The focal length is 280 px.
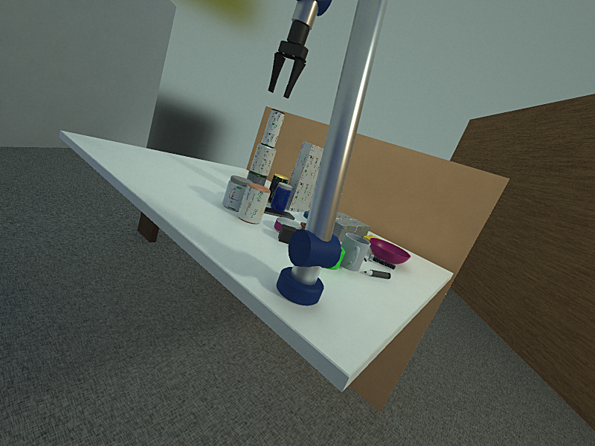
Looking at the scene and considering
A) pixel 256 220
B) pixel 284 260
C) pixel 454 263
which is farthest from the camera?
pixel 454 263

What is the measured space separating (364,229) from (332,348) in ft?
2.439

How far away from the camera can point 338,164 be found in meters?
0.496

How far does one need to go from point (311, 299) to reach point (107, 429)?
935mm

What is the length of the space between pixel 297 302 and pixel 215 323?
1.230 meters

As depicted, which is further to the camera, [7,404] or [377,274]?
[7,404]

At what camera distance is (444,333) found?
8.129ft

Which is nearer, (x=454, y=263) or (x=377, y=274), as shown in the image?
(x=377, y=274)

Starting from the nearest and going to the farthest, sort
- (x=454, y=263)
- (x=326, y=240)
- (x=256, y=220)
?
(x=326, y=240)
(x=256, y=220)
(x=454, y=263)

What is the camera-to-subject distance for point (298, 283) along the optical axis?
1.698 feet

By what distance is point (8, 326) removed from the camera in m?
1.140

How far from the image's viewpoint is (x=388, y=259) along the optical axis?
94.3cm

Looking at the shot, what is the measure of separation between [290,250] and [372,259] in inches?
18.58

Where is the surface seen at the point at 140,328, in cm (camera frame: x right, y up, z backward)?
(-75.3, -50.7, -136.1)

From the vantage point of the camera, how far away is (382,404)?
1.387 meters

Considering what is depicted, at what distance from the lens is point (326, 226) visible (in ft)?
1.659

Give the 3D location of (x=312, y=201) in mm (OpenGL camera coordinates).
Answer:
(28, 40, -518)

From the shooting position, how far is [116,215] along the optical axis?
2.400 meters

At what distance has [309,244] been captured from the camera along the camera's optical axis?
49.0 centimetres

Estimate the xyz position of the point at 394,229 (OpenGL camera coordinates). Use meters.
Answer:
(0.461, -0.030, -1.352)

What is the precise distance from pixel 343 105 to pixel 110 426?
1.206 metres

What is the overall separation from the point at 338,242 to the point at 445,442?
4.781 feet
